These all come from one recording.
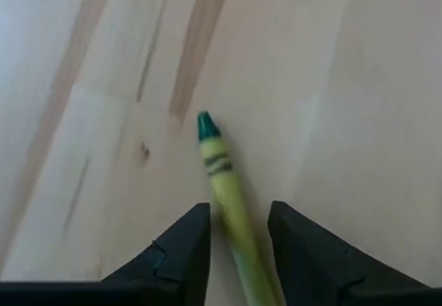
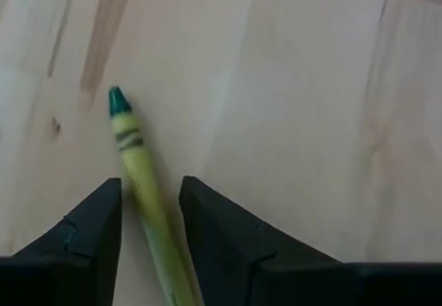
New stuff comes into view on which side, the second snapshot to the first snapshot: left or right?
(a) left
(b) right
a
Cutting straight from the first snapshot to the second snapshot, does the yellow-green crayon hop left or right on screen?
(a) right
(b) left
b
